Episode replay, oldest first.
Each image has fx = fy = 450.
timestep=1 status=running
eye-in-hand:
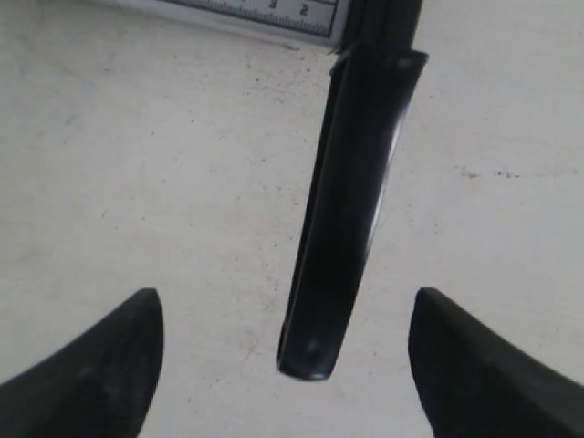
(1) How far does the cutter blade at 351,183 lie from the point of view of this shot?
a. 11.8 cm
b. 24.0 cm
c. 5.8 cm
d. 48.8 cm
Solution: a
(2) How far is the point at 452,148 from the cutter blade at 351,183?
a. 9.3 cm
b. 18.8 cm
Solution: a
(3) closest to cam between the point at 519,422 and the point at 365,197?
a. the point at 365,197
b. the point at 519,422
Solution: b
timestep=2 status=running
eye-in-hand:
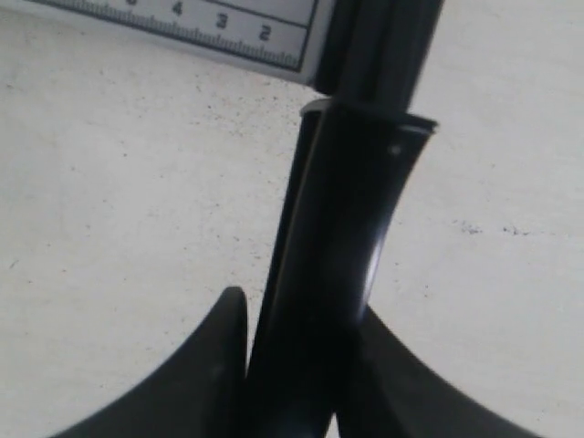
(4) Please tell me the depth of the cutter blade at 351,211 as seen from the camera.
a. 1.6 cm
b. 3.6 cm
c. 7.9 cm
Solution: c
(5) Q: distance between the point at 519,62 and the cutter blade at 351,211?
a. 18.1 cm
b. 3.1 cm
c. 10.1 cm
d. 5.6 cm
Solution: c
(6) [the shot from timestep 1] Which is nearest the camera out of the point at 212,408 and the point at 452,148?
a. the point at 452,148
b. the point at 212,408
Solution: a
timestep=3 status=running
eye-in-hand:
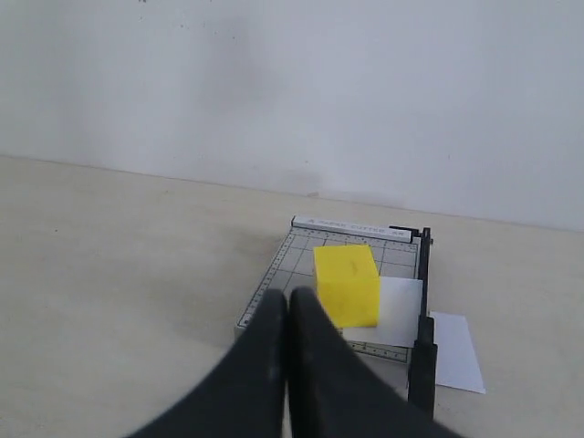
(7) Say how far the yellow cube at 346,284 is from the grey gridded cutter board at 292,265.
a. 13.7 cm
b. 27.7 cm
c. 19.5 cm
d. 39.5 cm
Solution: a
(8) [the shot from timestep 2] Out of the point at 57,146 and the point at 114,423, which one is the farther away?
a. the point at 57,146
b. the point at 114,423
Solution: a
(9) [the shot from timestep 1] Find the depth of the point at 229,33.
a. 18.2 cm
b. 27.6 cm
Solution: a
